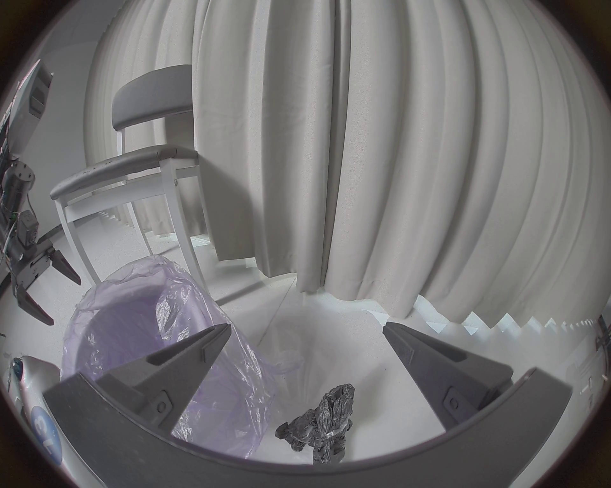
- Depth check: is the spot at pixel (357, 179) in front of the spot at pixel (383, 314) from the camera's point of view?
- yes
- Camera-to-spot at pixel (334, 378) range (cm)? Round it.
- around 30 cm
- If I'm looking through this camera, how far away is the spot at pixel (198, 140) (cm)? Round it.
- around 38 cm
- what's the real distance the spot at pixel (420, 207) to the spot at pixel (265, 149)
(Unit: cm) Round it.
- around 37 cm
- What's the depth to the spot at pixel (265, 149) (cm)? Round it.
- around 35 cm
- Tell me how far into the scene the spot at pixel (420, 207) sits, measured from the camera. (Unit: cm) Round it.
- around 29 cm
